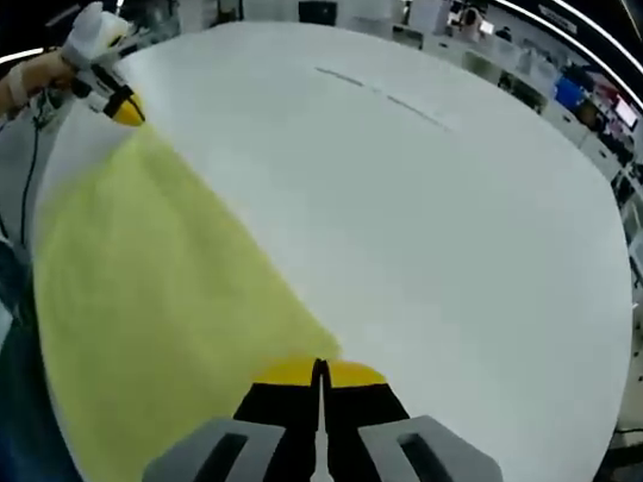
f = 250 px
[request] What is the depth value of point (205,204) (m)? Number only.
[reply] 0.187
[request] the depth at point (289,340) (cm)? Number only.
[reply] 13.3
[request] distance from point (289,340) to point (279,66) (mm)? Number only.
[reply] 522
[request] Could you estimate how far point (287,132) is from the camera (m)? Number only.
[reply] 0.263
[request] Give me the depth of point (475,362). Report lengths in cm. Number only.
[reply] 13.1
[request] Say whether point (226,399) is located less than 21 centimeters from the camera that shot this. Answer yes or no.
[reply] yes
